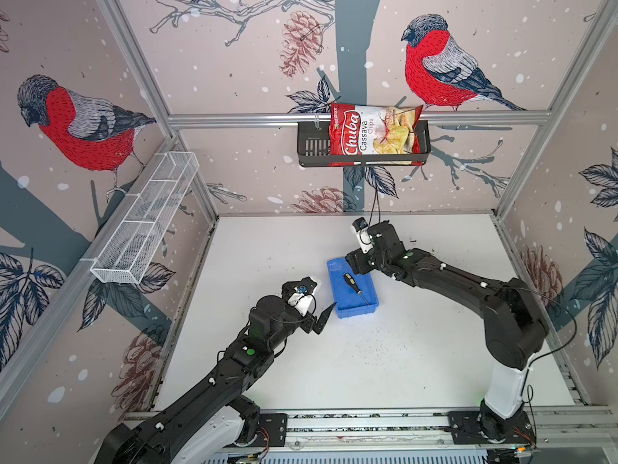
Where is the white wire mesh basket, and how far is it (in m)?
(128, 252), 0.717 m
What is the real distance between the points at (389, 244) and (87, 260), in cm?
65.5
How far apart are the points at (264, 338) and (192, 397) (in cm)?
15.3
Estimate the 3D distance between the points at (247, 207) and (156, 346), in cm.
59.1
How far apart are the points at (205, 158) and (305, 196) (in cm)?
38.5
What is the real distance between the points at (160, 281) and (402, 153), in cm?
84.0
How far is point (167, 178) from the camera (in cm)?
90.7
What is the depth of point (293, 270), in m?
1.067
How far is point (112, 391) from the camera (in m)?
0.737
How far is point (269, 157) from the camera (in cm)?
107.7
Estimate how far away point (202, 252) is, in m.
1.182
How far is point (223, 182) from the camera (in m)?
1.164
